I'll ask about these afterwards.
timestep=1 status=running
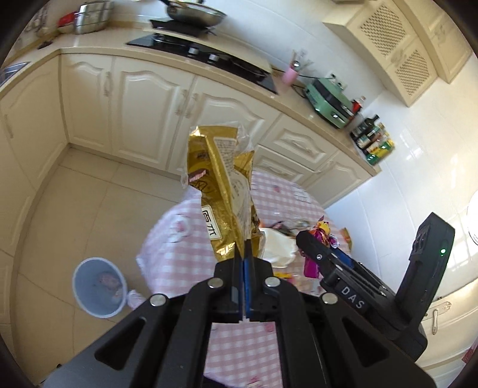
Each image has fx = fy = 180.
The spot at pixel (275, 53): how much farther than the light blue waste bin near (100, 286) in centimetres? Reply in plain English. It's 30.3cm farther away.
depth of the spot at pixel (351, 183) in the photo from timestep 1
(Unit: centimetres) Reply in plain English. That's 111.2cm.
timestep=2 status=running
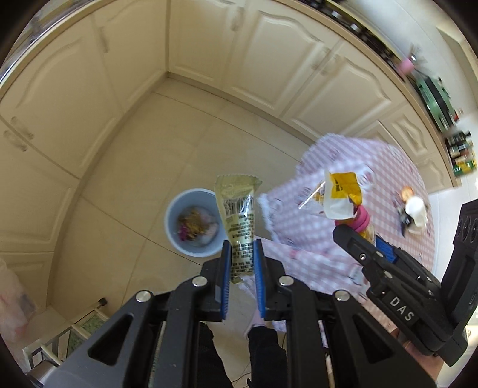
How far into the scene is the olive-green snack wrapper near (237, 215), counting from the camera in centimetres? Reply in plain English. Estimated at 12.7cm.
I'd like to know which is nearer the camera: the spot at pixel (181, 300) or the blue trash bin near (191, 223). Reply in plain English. Closer: the spot at pixel (181, 300)
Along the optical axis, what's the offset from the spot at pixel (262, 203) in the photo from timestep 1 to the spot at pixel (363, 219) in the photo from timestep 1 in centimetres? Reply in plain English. Close to 59.3cm.
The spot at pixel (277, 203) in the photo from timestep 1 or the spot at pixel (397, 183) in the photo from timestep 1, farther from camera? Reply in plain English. Looks like the spot at pixel (397, 183) in the photo from timestep 1.
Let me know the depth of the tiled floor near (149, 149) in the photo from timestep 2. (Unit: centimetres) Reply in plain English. Looks like 88.8cm.
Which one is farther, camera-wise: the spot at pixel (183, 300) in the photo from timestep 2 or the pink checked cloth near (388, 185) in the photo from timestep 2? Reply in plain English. the pink checked cloth near (388, 185) in the photo from timestep 2
